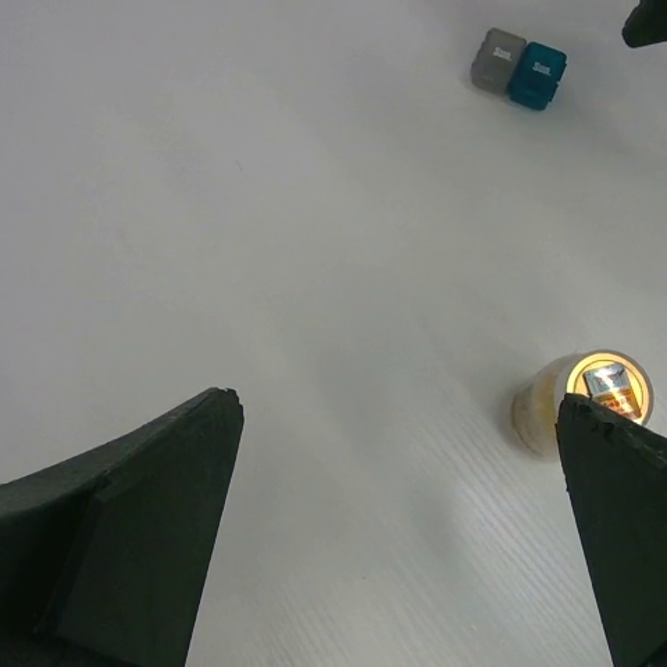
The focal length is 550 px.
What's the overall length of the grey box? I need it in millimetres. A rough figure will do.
40 mm

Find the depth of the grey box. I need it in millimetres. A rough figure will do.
362 mm

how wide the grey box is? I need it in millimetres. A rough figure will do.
27 mm

